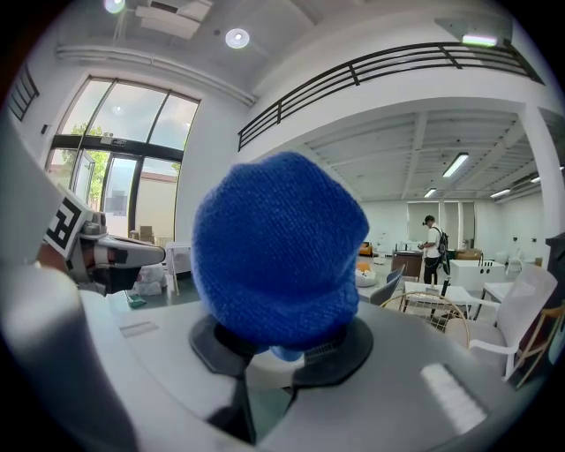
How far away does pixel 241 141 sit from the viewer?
3.131m

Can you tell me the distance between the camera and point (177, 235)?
246.9 centimetres

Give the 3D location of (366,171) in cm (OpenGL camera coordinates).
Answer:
(215.2, 138.6, -306.0)

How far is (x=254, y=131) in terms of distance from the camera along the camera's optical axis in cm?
272.2

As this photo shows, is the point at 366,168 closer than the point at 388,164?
No

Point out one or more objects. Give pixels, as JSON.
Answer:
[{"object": "blue knitted cloth", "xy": [278, 247]}]

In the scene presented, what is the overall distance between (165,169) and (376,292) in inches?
163.65

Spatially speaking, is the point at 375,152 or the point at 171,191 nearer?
the point at 375,152

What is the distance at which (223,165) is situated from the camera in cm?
302.7

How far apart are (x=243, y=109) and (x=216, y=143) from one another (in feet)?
4.983

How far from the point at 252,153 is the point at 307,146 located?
42.02 inches

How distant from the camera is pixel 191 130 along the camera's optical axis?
95.51 inches

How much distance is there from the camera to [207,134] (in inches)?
105.59

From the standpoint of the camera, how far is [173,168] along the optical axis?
249.7 cm

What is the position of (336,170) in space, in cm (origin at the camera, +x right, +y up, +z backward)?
(137.9, 142.6, -328.4)

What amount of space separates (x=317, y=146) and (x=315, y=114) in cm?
84.9

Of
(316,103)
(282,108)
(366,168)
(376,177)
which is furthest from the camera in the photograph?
(376,177)

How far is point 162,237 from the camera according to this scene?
2.394 metres
